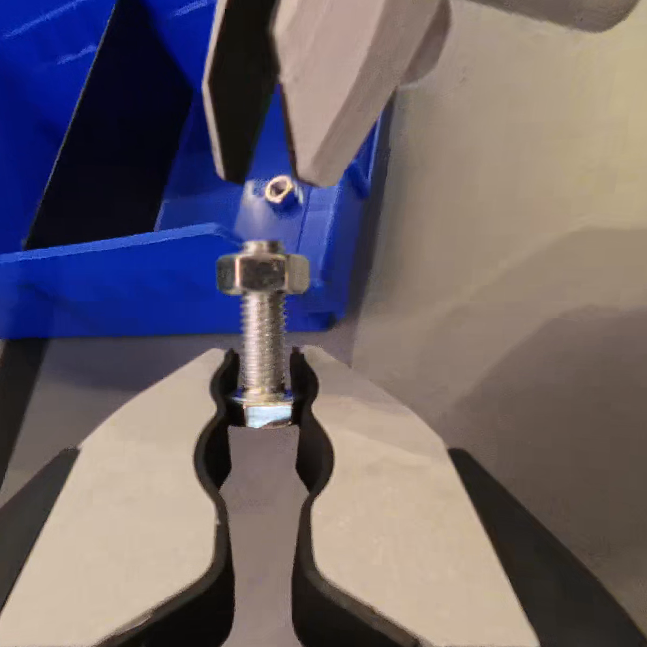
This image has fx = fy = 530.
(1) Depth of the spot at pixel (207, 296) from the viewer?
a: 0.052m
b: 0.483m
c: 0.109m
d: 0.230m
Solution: d
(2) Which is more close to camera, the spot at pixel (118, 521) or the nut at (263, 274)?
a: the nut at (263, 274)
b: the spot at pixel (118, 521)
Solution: b
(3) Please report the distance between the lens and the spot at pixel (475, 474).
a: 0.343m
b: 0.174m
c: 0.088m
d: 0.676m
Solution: c
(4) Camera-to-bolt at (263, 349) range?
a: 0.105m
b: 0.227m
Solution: a
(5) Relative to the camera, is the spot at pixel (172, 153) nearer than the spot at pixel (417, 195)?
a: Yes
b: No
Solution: b
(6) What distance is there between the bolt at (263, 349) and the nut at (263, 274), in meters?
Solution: 0.015m.
